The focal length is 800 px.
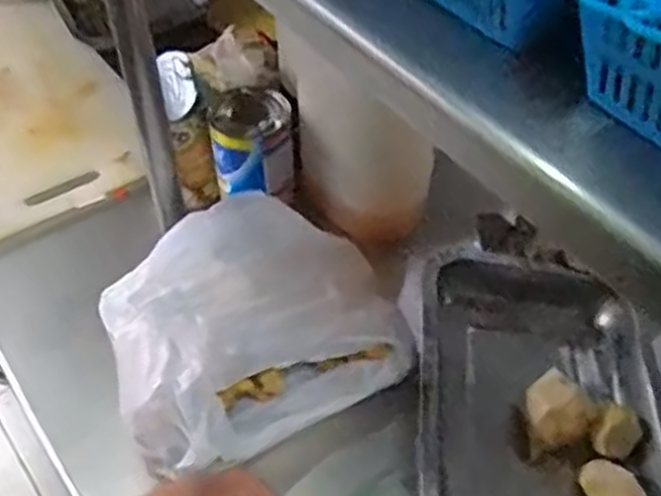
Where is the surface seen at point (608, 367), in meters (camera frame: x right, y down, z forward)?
(0.224, 0.097, 0.643)

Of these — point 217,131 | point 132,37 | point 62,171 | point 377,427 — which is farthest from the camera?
point 62,171

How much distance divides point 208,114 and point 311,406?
0.28m

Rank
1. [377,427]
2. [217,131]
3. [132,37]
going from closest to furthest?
[132,37] → [377,427] → [217,131]

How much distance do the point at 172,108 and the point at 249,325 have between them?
0.22 metres

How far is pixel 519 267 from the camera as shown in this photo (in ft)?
2.16

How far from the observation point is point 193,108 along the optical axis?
0.68 metres

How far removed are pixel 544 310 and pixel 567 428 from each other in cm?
11.8

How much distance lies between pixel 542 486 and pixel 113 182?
1.580ft

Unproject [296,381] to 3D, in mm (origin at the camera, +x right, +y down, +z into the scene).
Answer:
(-26, 101, 603)

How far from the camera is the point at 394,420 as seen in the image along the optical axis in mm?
603

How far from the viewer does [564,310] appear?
657mm

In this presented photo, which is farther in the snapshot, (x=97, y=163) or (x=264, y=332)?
(x=97, y=163)

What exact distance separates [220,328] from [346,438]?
0.439 ft

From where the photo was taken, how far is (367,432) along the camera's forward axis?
1.977 feet

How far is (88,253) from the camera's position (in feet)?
2.47

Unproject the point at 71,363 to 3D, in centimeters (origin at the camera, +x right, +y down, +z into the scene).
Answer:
(-23.7, 10.6, 73.3)

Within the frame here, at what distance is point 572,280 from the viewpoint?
0.66 metres

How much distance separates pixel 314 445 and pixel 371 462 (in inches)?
1.76

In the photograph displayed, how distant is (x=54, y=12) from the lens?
0.93m

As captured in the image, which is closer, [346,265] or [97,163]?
[346,265]

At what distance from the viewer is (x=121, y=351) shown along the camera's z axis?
57.1 cm

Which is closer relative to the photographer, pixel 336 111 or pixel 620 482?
pixel 620 482
